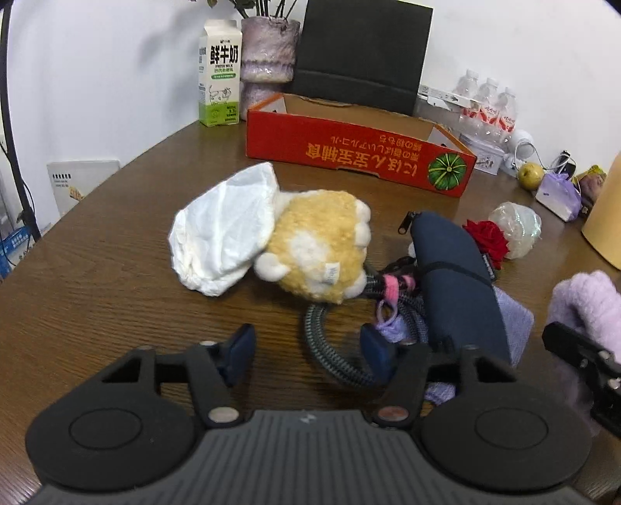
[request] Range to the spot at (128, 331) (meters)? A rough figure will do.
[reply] 0.16 meters
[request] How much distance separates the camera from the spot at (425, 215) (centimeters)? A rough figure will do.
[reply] 21 centimeters
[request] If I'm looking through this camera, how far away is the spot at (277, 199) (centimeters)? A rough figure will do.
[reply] 16 centimeters
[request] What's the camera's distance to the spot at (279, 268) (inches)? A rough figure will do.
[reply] 6 inches
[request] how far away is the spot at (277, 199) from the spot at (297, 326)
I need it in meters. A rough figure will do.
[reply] 0.08 meters
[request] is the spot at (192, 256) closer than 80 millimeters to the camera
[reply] no
